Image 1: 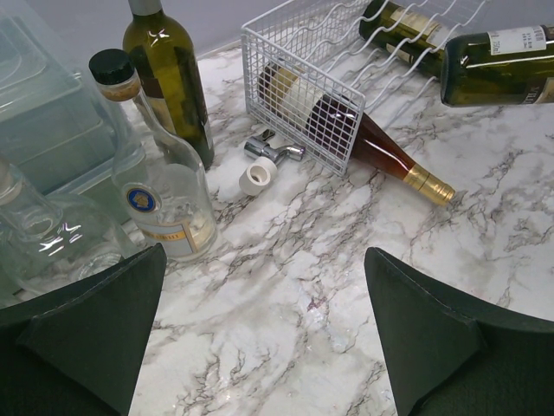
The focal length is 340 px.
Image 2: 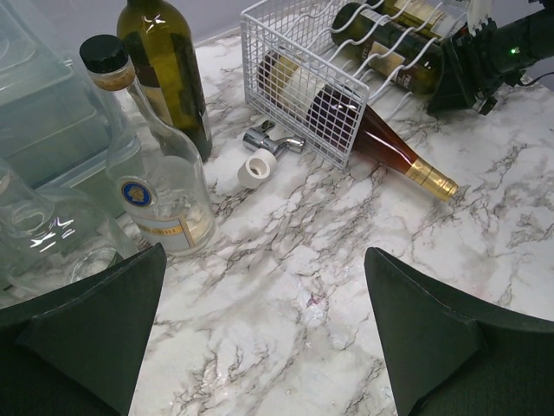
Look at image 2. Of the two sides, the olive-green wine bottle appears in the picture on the left.
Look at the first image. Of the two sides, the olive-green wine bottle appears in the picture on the left.
